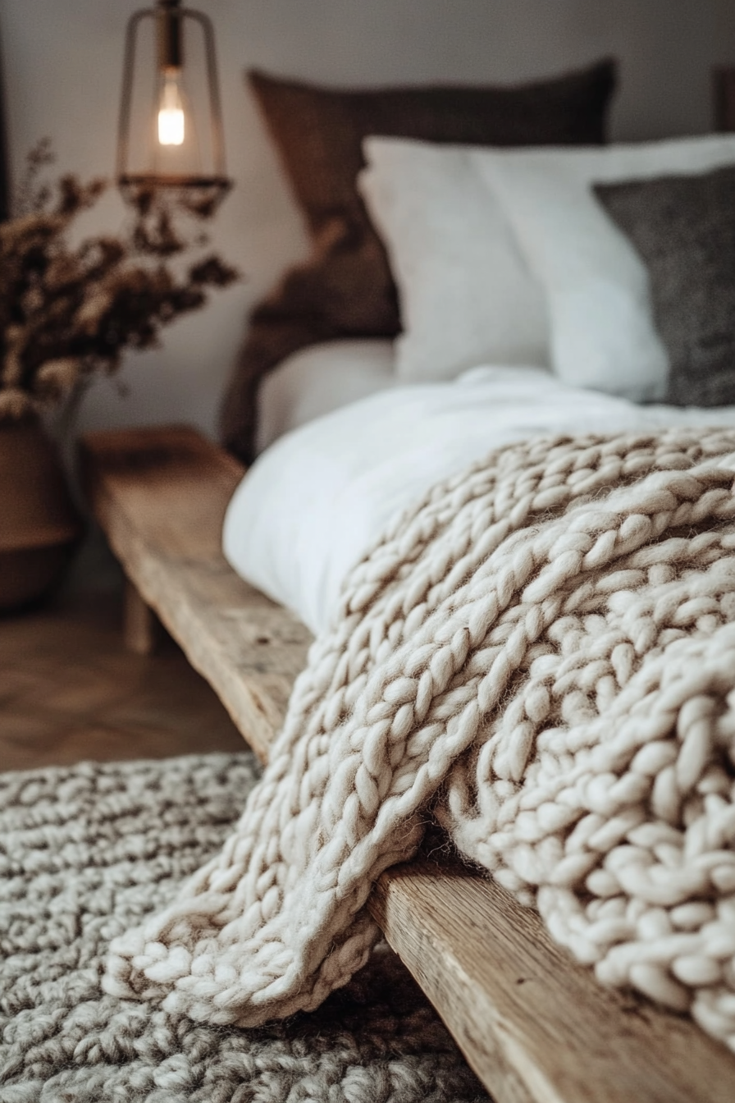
The range from the camera to the bed leg is 2.46 meters.
Seen from the camera, the white pillow at [451, 262] lies at a depth of 2.32 meters.
The light bulb at [171, 109] and the white pillow at [451, 262] are 0.52 meters apart.
Out of the spot at pixel [150, 862] and the light bulb, the one further from the camera is the light bulb.
Between the spot at pixel [568, 130] and the spot at pixel [568, 788], the one lying at greater depth is the spot at pixel [568, 130].
The distance from the spot at pixel [568, 788] to the bed leg at [139, 624] is 1.21 meters.
